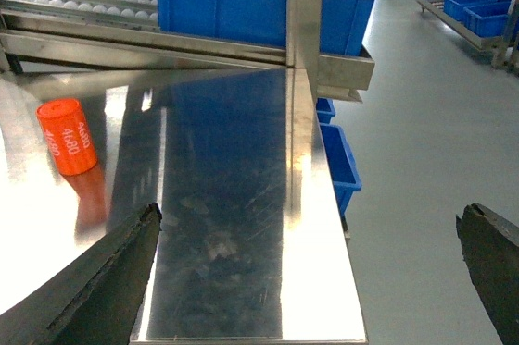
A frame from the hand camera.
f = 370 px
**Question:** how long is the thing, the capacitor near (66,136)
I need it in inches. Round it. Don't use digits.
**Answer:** four inches

